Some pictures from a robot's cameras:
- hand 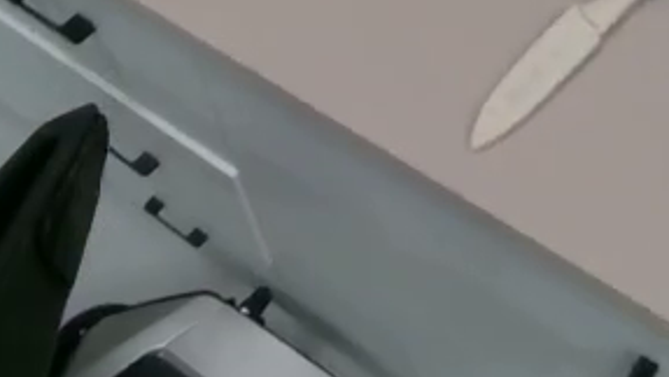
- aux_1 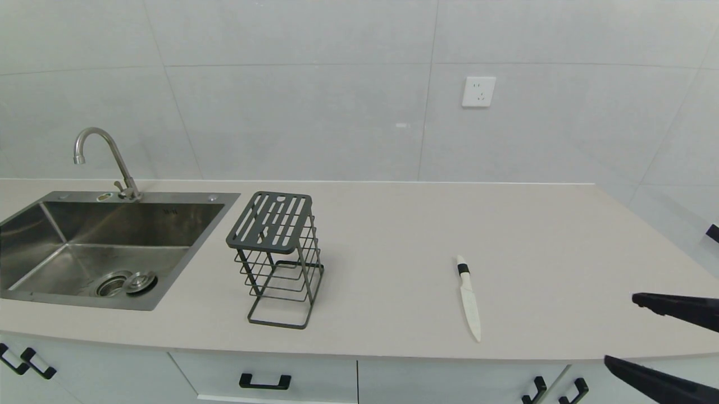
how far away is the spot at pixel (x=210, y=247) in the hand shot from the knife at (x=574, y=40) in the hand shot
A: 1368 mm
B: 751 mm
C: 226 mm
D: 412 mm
B: 751 mm
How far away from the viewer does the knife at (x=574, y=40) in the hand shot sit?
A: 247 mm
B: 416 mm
B: 416 mm
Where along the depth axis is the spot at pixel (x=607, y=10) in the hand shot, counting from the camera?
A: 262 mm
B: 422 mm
B: 422 mm
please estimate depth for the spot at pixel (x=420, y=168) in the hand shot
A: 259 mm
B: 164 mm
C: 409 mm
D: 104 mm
C: 409 mm
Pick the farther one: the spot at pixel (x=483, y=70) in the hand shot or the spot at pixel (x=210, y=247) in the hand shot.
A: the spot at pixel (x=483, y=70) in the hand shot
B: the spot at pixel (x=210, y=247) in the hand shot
B: the spot at pixel (x=210, y=247) in the hand shot
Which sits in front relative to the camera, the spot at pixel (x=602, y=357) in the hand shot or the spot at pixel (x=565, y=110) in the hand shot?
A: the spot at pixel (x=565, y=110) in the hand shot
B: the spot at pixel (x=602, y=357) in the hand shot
A: the spot at pixel (x=565, y=110) in the hand shot
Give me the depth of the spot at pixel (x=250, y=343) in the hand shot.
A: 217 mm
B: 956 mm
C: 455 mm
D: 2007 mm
B: 956 mm
